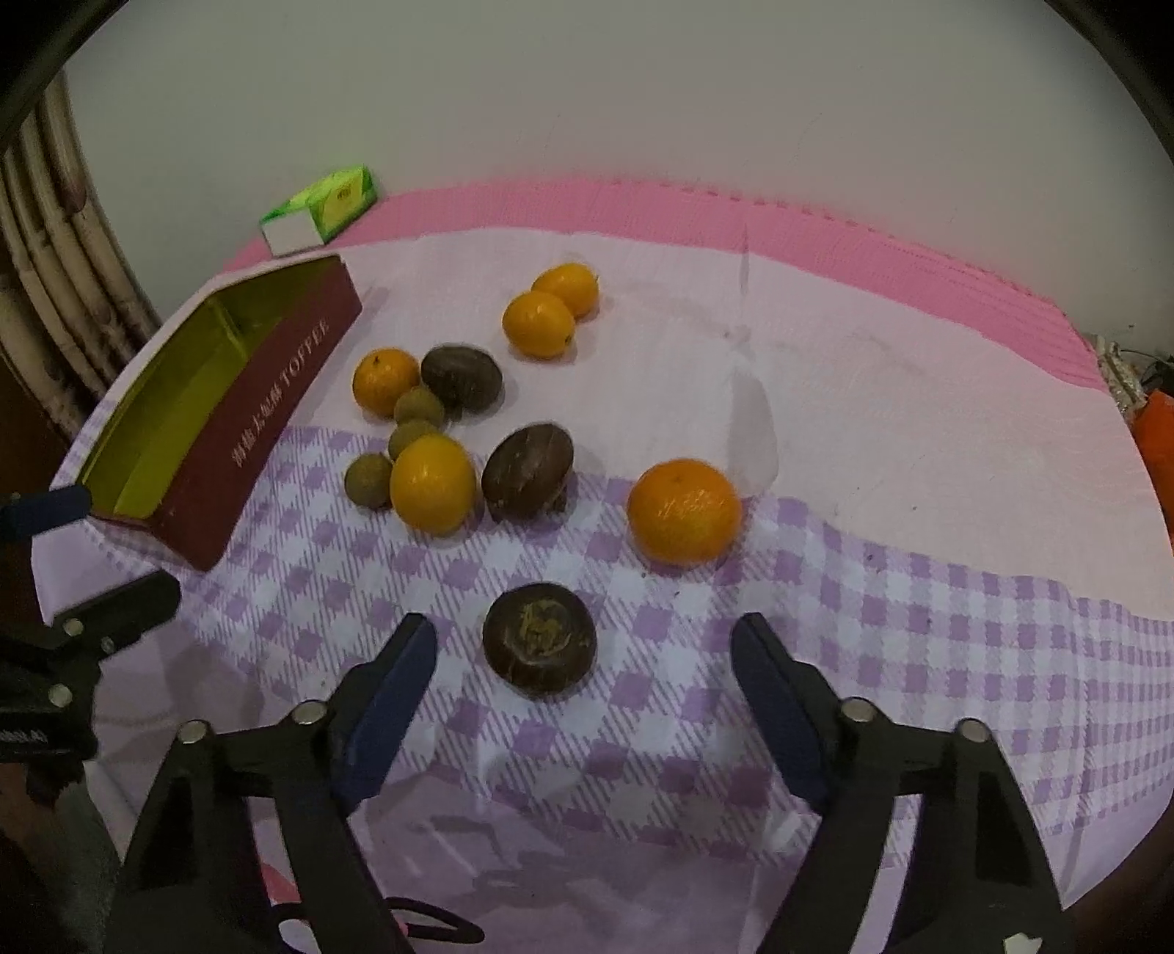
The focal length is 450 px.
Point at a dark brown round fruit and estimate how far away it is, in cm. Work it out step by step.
Location: (523, 478)
Endpoints: (526, 426), (529, 518)
Span in the image = √((529 − 526)² + (518 − 426)²) = 92 px
True span ≈ 3.6 cm
Distance = focal length × true span / span in the image = 450 × 3.6 / 92 = 17.6 cm
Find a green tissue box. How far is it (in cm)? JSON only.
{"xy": [303, 223], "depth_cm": 37.1}
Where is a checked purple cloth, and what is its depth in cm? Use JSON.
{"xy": [654, 753], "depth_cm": 13.4}
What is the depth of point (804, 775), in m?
0.06
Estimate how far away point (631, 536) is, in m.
0.18
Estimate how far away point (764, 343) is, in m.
0.24
